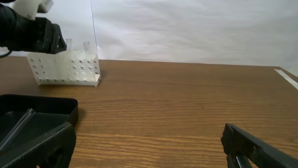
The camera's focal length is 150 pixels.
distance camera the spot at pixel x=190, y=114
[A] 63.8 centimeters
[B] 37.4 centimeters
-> B
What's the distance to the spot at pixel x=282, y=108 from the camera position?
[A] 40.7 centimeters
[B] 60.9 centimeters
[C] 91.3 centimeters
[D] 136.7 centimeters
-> A
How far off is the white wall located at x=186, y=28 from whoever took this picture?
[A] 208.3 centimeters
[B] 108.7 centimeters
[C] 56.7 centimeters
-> C
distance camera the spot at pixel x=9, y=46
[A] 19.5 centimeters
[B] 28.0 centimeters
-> B
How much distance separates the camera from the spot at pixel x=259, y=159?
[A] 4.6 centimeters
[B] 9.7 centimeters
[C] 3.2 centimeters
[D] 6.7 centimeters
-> D
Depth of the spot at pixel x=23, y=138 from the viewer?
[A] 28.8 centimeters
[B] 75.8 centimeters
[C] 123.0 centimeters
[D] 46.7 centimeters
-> A
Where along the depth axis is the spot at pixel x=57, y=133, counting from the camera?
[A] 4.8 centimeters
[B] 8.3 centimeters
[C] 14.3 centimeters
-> B
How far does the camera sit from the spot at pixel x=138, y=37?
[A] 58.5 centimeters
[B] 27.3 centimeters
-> A
